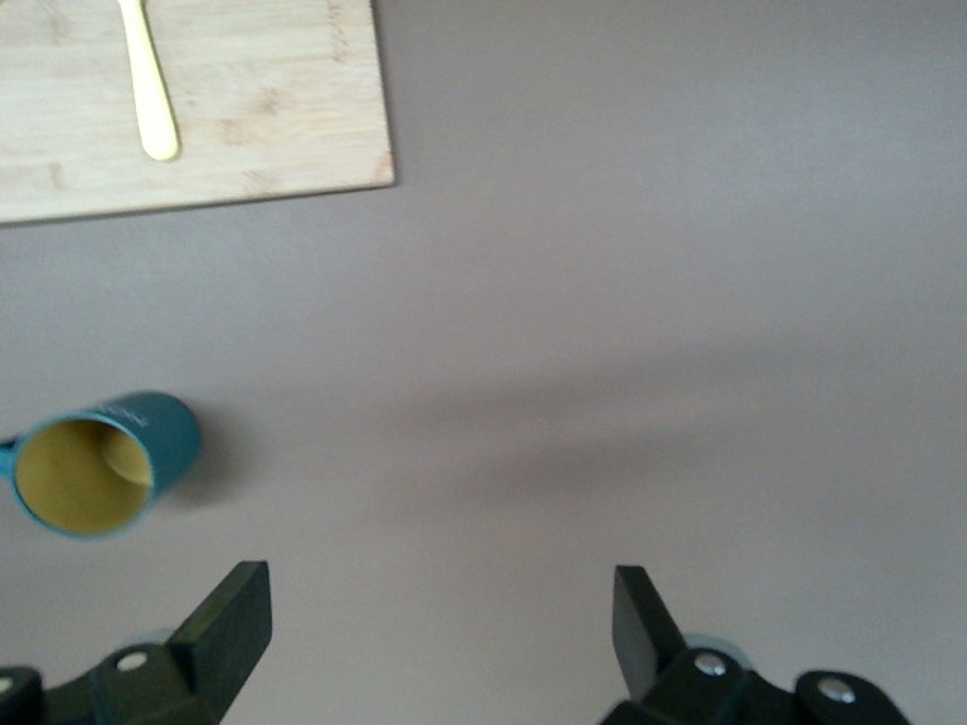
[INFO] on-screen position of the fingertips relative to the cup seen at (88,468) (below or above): below
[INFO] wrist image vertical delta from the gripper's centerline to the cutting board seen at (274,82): 23.3cm up
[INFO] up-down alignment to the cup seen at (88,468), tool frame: 4.7cm down
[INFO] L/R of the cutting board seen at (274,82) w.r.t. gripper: left
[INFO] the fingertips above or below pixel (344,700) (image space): above
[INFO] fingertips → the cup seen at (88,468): 38.6cm
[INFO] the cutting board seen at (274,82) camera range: 42.0cm
